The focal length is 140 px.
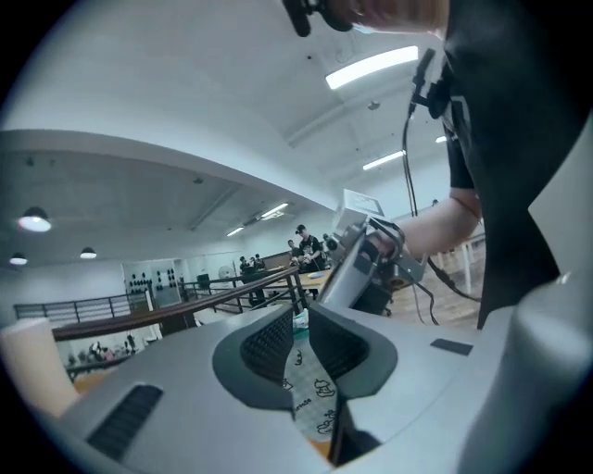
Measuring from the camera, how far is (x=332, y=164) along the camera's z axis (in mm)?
3892

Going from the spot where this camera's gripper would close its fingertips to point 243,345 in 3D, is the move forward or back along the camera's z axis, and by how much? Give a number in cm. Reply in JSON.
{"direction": "back", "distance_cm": 5.3}

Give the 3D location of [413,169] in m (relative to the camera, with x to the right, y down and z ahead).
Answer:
(3.930, -2.218, 3.669)

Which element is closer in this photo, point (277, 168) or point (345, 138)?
point (277, 168)

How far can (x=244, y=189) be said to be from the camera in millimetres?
3806

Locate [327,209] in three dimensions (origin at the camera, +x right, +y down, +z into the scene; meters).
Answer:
(0.804, -0.686, 3.656)

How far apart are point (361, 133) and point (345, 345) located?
409.9 centimetres

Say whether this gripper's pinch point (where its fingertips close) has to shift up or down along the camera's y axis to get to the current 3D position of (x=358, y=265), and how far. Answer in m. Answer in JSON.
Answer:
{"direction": "up", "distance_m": 0.023}

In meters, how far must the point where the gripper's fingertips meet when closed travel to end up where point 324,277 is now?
1.918

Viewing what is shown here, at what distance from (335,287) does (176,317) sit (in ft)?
3.325

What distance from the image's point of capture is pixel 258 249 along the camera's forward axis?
6165 millimetres

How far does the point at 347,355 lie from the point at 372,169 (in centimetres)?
540.4

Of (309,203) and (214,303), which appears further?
(309,203)

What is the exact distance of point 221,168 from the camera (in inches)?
47.62

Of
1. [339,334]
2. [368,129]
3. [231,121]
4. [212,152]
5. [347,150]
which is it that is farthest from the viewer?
[347,150]

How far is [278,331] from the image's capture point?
83mm

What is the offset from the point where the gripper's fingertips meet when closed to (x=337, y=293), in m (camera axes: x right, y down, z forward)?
(0.028, -0.001, 0.009)

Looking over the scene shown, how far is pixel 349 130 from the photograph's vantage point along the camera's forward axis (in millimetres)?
2708

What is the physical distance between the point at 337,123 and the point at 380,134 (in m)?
1.440

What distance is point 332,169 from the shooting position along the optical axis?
4154 mm

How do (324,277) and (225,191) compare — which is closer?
(324,277)

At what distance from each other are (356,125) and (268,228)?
193.02 inches

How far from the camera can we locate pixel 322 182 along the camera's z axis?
383.9 cm

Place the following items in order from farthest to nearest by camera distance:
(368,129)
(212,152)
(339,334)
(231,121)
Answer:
(368,129) > (231,121) > (212,152) > (339,334)

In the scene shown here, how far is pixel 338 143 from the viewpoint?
10.051 ft

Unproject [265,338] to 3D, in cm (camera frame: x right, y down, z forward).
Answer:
(-1.9, 6.1, 7.1)

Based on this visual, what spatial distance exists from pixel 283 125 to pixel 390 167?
376.5 centimetres
